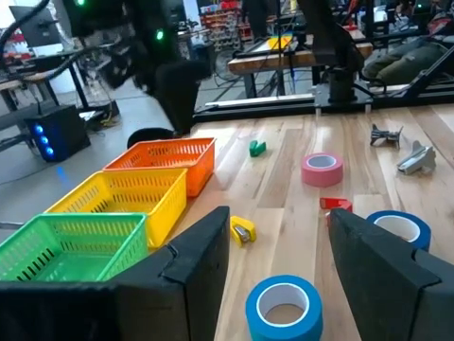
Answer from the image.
Which way does the pink roll near (x=323, y=165) travel if it's shoved outward, away from the photo's middle, left or right?

right

If this image were split down the middle into two tiles, which tile would lack the part of the green basket near (x=75, y=246), right or left?

right

After a vertical flip of this frame, where would the green basket near (x=75, y=246) appear: left or right?

left

